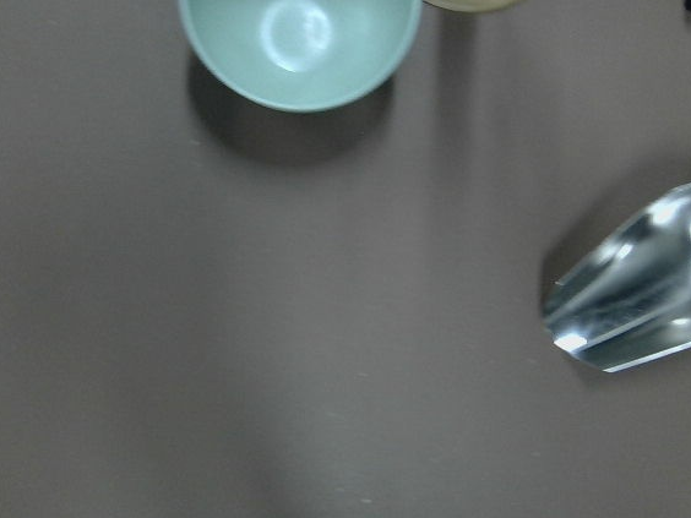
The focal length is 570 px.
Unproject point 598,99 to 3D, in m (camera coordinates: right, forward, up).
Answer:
(0.175, 0.390, 0.110)

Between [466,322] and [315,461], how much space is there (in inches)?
5.30

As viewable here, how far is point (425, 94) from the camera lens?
1.245ft

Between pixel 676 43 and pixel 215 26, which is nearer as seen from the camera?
pixel 215 26

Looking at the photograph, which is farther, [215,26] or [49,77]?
[49,77]

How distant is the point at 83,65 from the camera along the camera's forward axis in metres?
0.359

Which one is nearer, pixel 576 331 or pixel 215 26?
pixel 215 26

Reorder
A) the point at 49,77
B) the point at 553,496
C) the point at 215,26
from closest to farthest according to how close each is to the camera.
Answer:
the point at 215,26 → the point at 49,77 → the point at 553,496

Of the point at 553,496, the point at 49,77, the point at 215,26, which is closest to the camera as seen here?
the point at 215,26

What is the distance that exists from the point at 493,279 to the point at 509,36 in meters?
0.167

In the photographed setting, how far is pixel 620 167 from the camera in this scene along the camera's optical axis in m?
0.391

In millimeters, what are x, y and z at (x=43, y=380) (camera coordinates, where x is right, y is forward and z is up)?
(-189, 355, -76)

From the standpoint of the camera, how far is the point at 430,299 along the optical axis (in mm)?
379

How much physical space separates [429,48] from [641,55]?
151mm

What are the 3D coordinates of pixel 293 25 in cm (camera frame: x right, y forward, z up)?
(-3.4, 36.3, 15.1)

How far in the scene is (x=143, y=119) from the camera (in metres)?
0.362

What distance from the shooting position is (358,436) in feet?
1.226

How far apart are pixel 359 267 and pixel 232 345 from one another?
9.7cm

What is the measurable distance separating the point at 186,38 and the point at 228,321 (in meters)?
0.185

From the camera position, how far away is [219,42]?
33.4 centimetres

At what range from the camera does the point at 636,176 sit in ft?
1.285

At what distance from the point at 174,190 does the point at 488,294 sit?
0.714 feet

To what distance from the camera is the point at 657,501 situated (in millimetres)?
392
